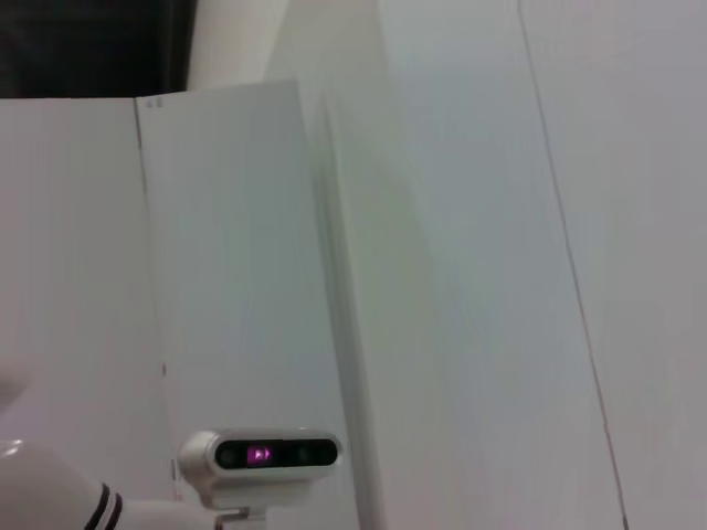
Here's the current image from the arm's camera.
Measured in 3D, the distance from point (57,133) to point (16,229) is 185 mm.
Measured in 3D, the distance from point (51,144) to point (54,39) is 2463 mm.
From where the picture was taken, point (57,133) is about 1168 mm away.
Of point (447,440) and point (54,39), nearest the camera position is point (447,440).
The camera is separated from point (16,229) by 1109 mm.
